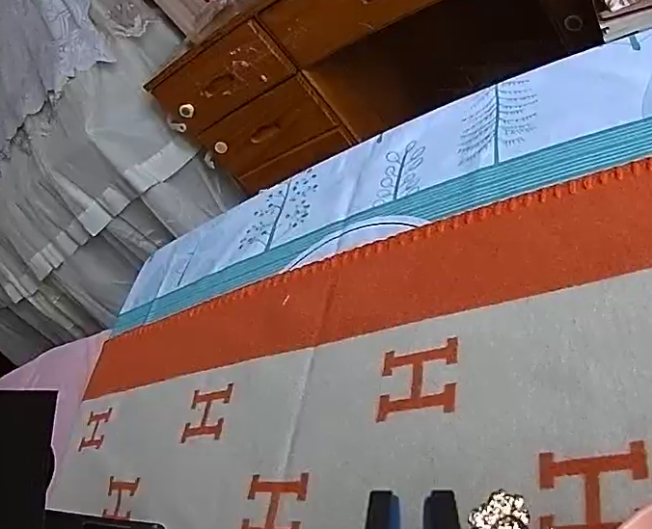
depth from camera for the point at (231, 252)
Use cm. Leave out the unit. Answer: 53.9
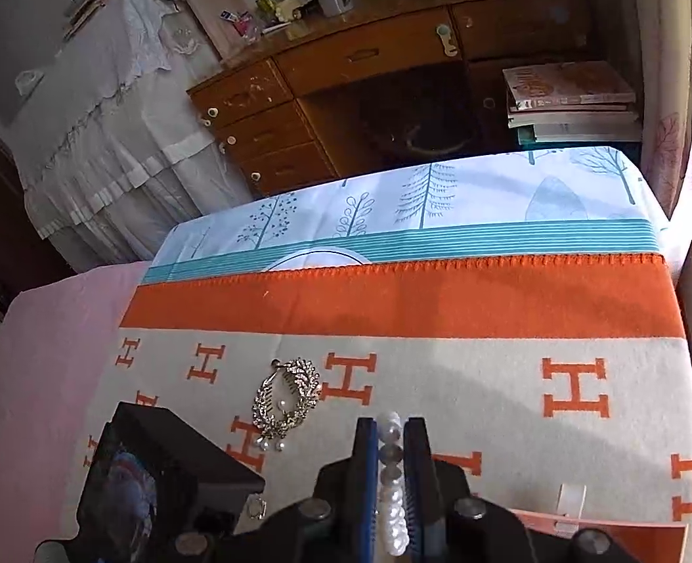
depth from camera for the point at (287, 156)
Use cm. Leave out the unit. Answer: 127.7
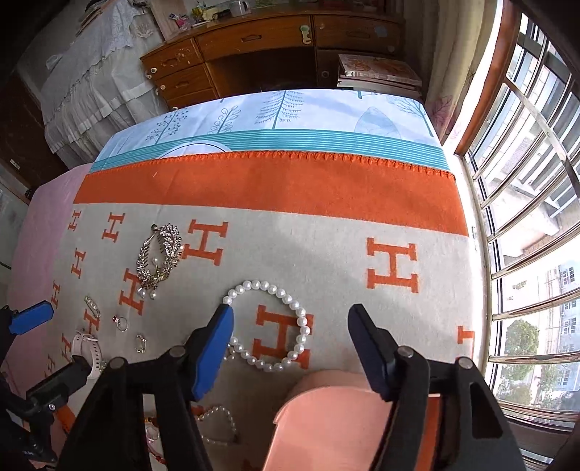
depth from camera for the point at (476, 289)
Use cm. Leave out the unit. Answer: 15.1
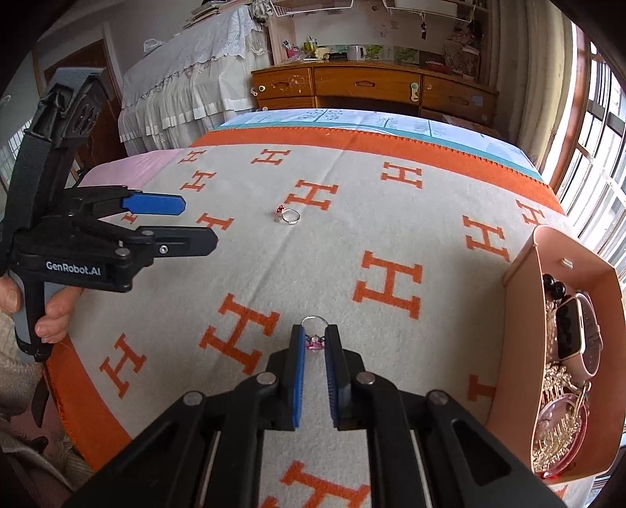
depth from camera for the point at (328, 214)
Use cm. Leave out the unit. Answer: 20.8
